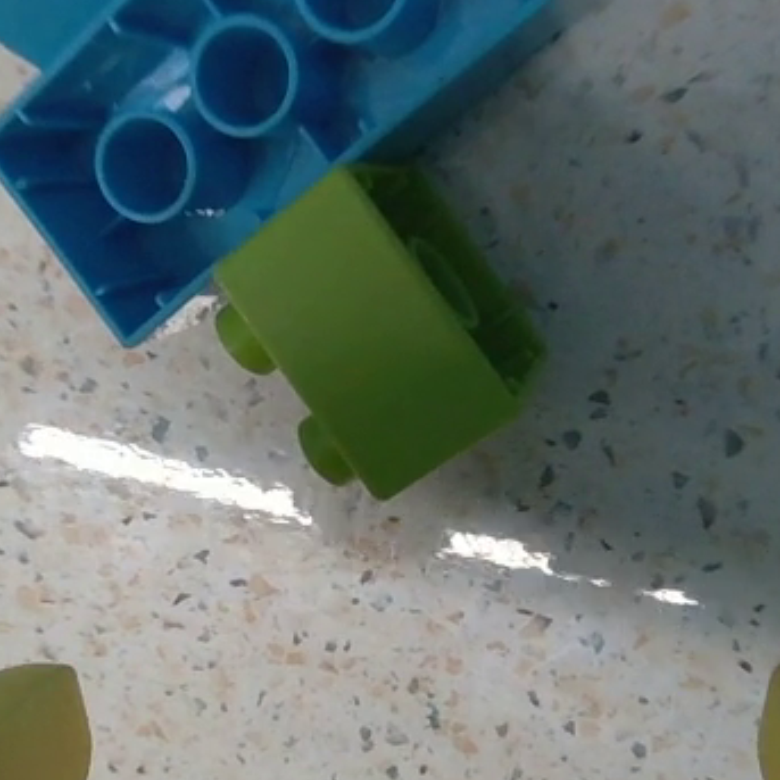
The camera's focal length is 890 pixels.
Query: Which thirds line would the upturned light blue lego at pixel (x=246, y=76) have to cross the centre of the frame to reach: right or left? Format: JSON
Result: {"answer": "right"}
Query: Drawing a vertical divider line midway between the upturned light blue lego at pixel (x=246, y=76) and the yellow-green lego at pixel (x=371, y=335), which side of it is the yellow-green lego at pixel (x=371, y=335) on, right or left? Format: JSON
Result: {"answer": "right"}
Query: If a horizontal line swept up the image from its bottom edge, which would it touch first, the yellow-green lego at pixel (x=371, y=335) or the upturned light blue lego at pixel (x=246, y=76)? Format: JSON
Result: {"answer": "the yellow-green lego"}
